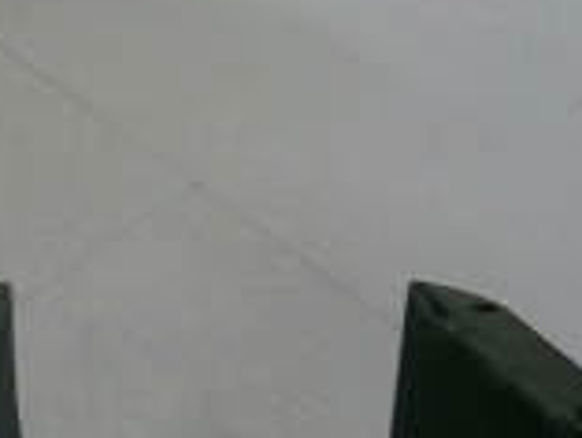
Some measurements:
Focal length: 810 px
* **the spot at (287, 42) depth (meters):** 0.221
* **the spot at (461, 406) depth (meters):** 0.087
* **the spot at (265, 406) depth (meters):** 0.144
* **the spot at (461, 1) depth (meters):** 0.241
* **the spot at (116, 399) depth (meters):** 0.140
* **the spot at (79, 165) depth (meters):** 0.181
